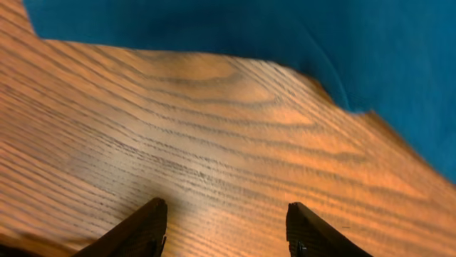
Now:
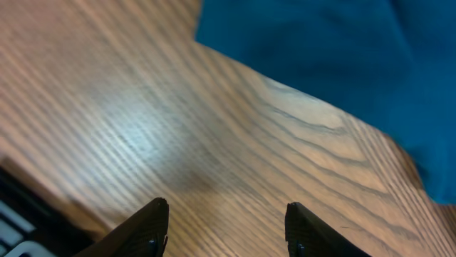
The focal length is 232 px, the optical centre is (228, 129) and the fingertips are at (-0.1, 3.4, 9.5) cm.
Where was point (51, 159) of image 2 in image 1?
out of view
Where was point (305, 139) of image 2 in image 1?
[205, 98]
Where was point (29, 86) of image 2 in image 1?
out of view
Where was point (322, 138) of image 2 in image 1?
[221, 90]
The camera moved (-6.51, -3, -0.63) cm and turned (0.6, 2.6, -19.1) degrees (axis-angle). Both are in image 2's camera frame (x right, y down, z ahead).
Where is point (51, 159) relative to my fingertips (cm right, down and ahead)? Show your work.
In image 1: out of view, so can't triangulate
Depth: about 16.3 cm
Right of the camera: about -12.6 cm
Down from the camera: about 2.2 cm
Offset = (right, down, depth) - fingertips = (-12.6, 2.2, 16.3) - (-0.1, 3.4, 9.5) = (-12.5, -1.2, 6.8) cm
Between the fingers? no
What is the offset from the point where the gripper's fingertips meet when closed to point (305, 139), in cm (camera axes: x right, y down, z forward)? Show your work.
In image 1: (205, 98)
Lens distortion: small
With the camera's turn undone = (205, 98) rotated by (-0.6, -2.6, 19.1) degrees = (206, 93)
Disparity in x = 206 - 305 = -99 px
Pixels from centre = 206 - 228 = -22 px
Depth = (focal length * move right - pixels from centre * move ahead) / disparity = (232 * (-6.51) - (-22) * (-0.63)) / (-99) = (-1510.32 - 13.86) / (-99) = -1524.18 / (-99) = 15.4 cm
Right of the camera = (x - centre x) * depth / focal length = (305 - 228) * 15.4 / 232 = 5.1 cm
Down from the camera = (y - centre y) * depth / focal length = (139 - 129) * 15.4 / 232 = 0.7 cm
Offset = (right, down, depth) - fingertips = (5.1, 0.7, 15.4) - (-0.1, 3.4, 9.5) = (5.2, -2.7, 5.9) cm
Between the fingers? no
